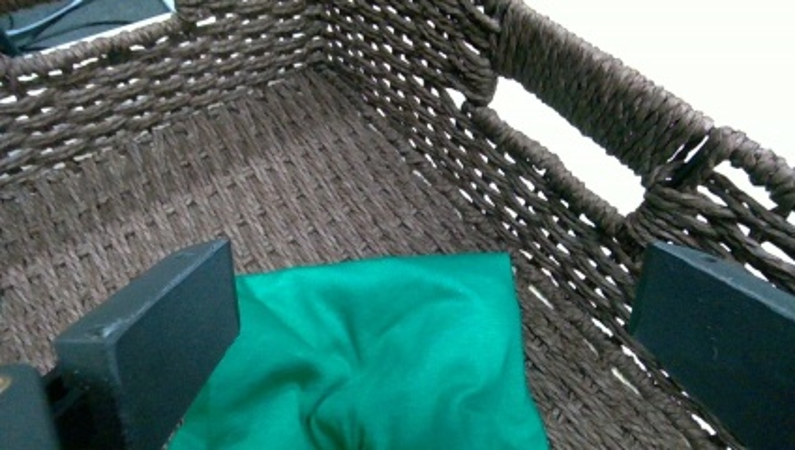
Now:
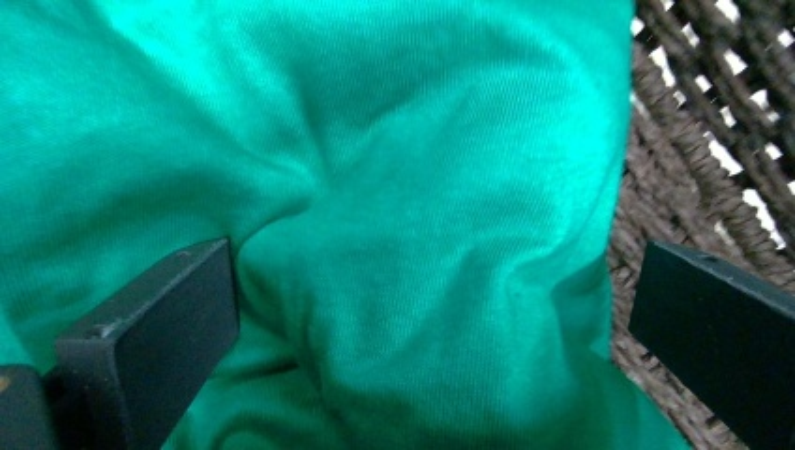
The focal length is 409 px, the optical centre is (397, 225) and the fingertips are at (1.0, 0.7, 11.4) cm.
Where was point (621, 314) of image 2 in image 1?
[559, 441]
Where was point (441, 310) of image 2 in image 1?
[430, 427]
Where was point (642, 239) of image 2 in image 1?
[564, 386]
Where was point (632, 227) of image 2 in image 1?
[554, 378]
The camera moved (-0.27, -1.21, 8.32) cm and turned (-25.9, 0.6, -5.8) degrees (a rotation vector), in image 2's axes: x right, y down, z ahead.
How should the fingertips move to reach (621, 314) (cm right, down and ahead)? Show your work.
In image 1: (559, 441)
Lens distortion: small
Corrected for the turn = (559, 441) rotated by (25.9, -0.6, 5.8) degrees = (524, 251)
Disparity in x = 524 - 621 = -97 px
Pixels from centre = 524 - 397 = 127 px
Depth = (focal length * move right - pixels from centre * move ahead) / disparity = (409 * (-0.27) - 127 * 8.32) / (-97) = (-110.43 - 1056.64) / (-97) = -1167.07 / (-97) = 12.0 cm
Right of the camera = (x - centre x) * depth / focal length = (621 - 397) * 12.0 / 409 = 6.6 cm
Down from the camera = (y - centre y) * depth / focal length = (314 - 225) * 12.0 / 409 = 2.6 cm
Offset = (right, down, depth) - fingertips = (6.6, 2.6, 12.0) - (1.0, 0.7, 11.4) = (5.6, 1.9, 0.6) cm
If I closed now, would that point be between the fingertips? no
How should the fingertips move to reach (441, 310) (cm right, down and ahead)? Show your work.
In image 1: (430, 427)
Lens distortion: small
Corrected for the turn = (430, 427) rotated by (25.9, -0.6, 5.8) degrees = (413, 230)
Disparity in y = 230 - 310 = -80 px
Pixels from centre = 230 - 225 = 5 px
Depth = (focal length * move down - pixels from centre * move ahead) / disparity = (409 * (-1.21) - 5 * 8.32) / (-80) = (-494.89 - 41.6) / (-80) = -536.49 / (-80) = 6.7 cm
Right of the camera = (x - centre x) * depth / focal length = (441 - 397) * 6.7 / 409 = 0.7 cm
Down from the camera = (y - centre y) * depth / focal length = (310 - 225) * 6.7 / 409 = 1.4 cm
Offset = (right, down, depth) - fingertips = (0.7, 1.4, 6.7) - (1.0, 0.7, 11.4) = (-0.3, 0.7, -4.7) cm
If I closed now, would that point be between the fingertips? maybe
